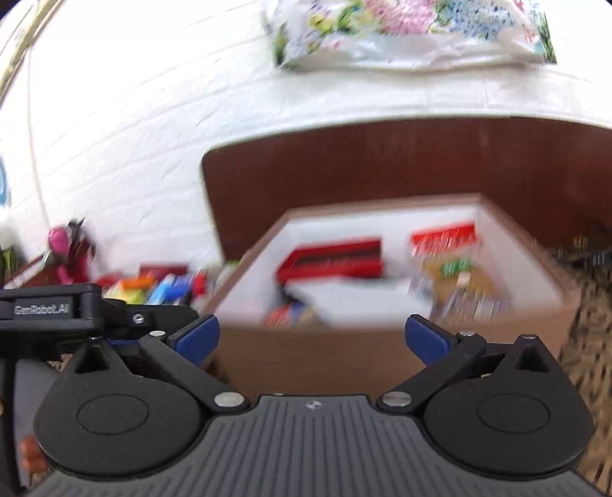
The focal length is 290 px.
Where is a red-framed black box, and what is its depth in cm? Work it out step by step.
Position in the image: (332, 258)
Edges: (278, 268), (381, 258)
Span in pixels = √((381 − 278)² + (268 − 258)²) = 103 px
True span ≈ 14.0 cm
Depth = focal length × true span / span in pixels = 290 × 14.0 / 103 = 39.4 cm
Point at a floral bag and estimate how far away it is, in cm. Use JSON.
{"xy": [413, 30], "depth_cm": 29.6}
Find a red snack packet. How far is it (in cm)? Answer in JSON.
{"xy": [444, 234], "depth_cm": 39.8}
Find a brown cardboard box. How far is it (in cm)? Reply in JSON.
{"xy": [343, 354], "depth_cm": 19.4}
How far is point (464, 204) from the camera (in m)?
0.38
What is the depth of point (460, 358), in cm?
7.1
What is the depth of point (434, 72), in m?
0.35
